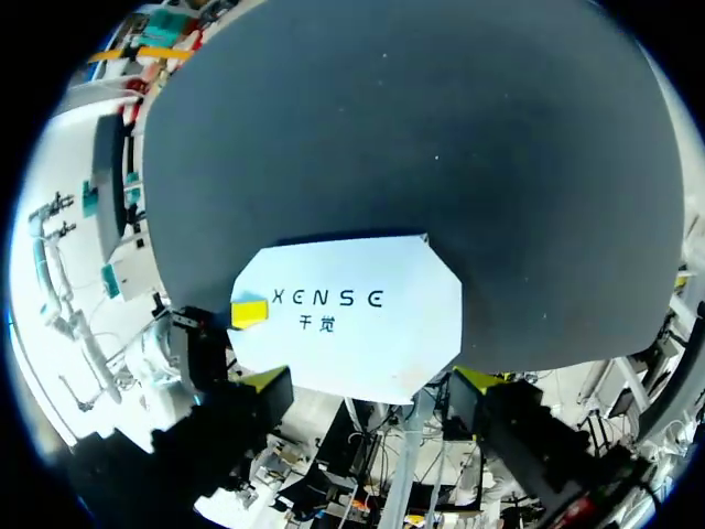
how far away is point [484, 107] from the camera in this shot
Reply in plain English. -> Along the camera's viewing axis, point [484, 107] is 16 cm out.
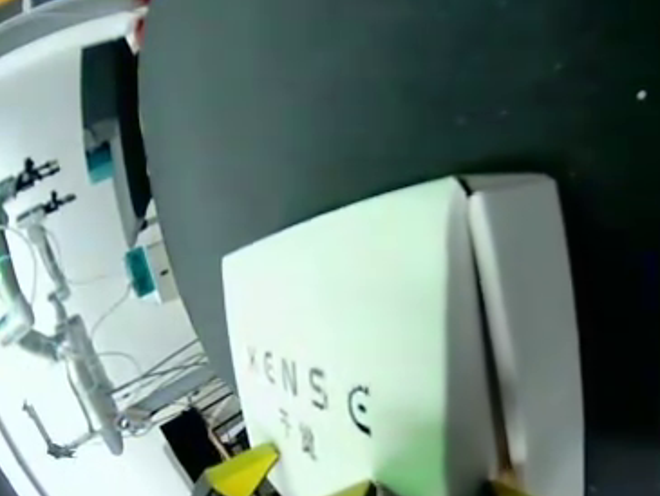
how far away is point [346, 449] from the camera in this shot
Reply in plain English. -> Along the camera's viewing axis, point [346, 449] is 11 cm out.
